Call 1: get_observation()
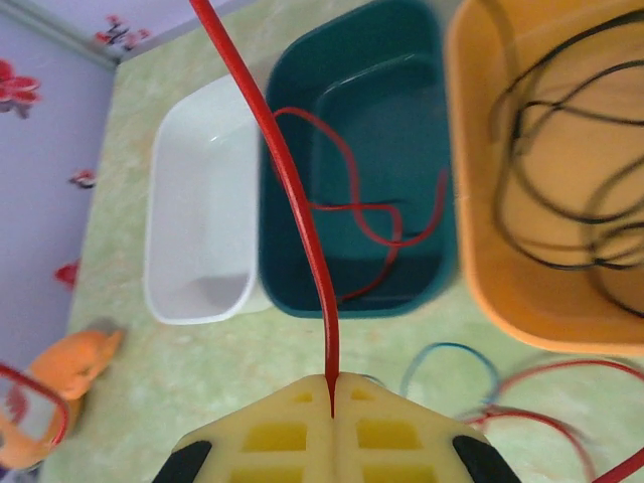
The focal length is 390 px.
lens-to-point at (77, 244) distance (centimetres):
71
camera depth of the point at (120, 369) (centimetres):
53
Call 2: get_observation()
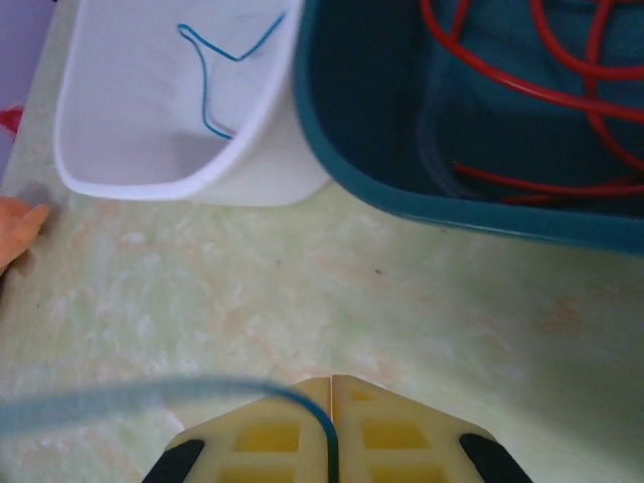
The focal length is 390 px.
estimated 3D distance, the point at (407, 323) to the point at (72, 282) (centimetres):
27
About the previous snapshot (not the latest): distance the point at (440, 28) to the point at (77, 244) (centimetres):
71
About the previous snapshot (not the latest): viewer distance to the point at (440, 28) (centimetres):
27
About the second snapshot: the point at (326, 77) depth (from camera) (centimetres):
11
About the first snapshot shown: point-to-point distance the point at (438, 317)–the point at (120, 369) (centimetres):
44
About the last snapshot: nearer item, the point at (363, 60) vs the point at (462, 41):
point at (363, 60)
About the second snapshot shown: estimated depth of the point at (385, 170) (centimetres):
12
